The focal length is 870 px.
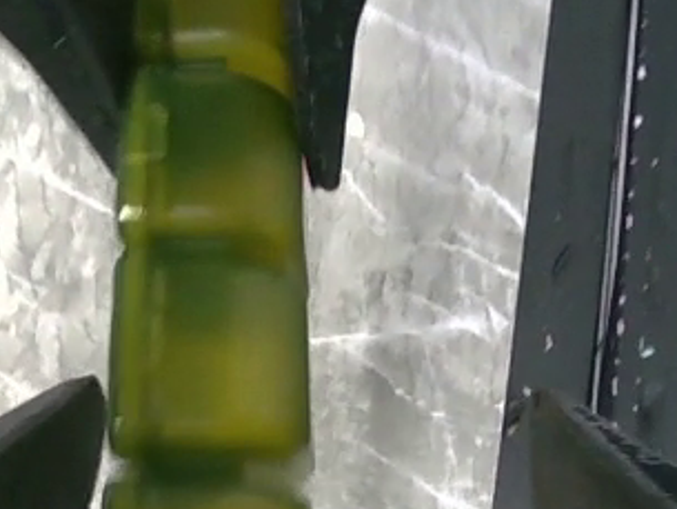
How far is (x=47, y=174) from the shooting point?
0.359 meters

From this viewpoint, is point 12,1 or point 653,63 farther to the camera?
point 653,63

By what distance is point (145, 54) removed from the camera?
12.8 cm

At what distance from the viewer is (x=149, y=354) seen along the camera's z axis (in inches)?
4.26

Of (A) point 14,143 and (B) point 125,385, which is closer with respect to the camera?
(B) point 125,385

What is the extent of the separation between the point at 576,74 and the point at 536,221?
0.064 m

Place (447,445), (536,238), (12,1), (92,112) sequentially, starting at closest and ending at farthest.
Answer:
(12,1) → (92,112) → (447,445) → (536,238)

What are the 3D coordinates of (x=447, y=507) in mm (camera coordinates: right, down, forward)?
(40, 93, 313)

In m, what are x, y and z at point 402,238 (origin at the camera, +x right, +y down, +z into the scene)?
(0.025, -0.006, 0.340)

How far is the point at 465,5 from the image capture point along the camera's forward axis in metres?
0.363

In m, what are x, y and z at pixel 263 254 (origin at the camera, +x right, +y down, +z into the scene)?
(-0.010, 0.000, 0.119)

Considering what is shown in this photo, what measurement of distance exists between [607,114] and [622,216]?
1.73 inches

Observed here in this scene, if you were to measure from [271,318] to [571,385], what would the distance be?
0.798ft

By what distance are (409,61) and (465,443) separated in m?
0.155

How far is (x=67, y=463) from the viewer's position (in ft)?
0.429

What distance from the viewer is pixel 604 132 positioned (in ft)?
1.149

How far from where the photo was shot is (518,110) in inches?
13.76

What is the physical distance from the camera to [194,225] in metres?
0.117

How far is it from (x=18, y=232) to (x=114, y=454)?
26.9 cm

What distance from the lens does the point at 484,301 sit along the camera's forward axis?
331mm

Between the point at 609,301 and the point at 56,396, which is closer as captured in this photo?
the point at 56,396

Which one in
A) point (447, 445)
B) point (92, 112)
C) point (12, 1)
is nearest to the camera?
point (12, 1)

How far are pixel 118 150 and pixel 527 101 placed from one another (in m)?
0.249
